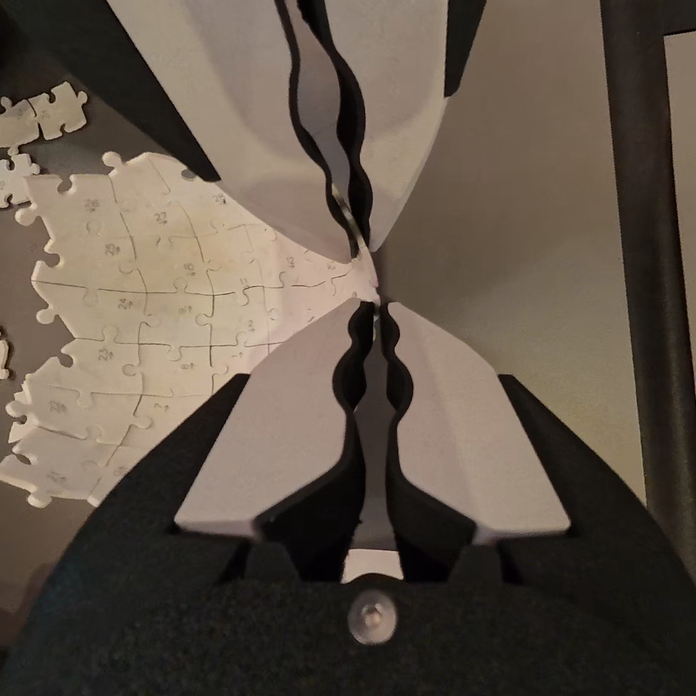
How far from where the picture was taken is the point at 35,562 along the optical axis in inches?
9.08

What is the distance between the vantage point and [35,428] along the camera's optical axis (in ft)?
0.463

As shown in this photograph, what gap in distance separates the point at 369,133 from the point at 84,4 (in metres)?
0.057

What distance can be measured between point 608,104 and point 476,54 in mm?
65

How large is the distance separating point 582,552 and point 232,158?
0.337 ft

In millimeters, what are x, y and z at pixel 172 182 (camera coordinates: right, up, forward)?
(-67, 65, 162)

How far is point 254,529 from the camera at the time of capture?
65 mm

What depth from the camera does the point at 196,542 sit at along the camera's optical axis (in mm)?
64

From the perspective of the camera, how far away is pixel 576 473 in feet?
0.228

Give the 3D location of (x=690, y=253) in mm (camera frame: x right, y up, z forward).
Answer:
(148, 41, 160)

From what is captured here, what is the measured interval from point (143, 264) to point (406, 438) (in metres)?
0.145

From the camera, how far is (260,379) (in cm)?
9.4

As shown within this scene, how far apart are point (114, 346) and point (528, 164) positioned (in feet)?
0.646

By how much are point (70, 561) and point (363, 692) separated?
4.6 centimetres

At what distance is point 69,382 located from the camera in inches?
6.24

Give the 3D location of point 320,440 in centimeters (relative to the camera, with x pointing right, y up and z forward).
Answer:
(-0.5, -1.8, 7.8)

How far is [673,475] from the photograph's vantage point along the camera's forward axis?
160 millimetres

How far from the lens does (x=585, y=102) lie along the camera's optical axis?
0.171 metres
